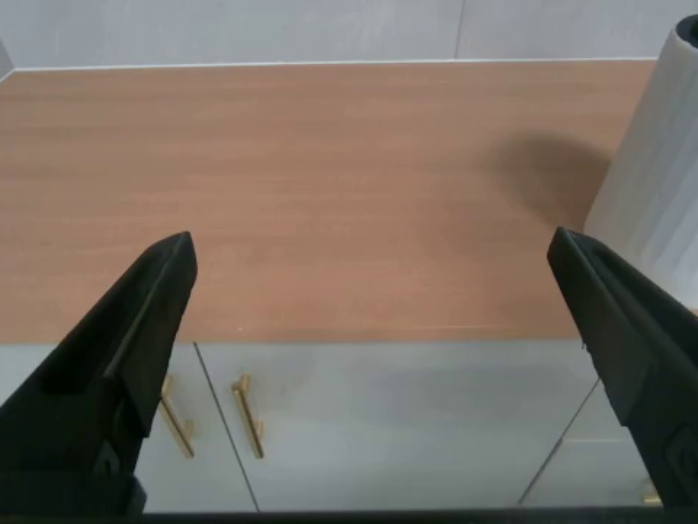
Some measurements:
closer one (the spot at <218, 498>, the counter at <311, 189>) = counter at <311, 189>
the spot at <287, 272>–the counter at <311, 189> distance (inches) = 5.6
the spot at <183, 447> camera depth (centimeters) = 56.8
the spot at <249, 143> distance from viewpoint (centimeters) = 64.6
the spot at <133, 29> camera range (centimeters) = 81.4
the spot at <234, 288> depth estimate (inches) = 17.4
